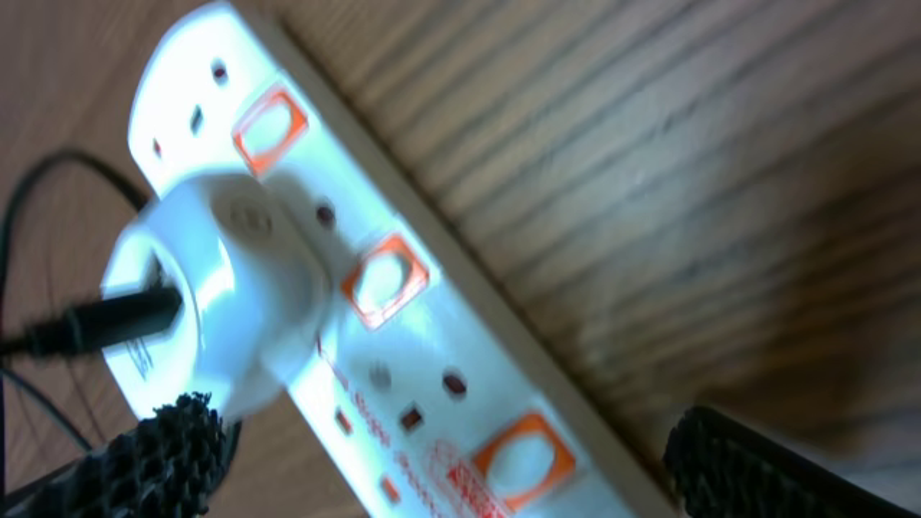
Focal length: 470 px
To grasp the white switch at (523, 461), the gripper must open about 1.1 cm.
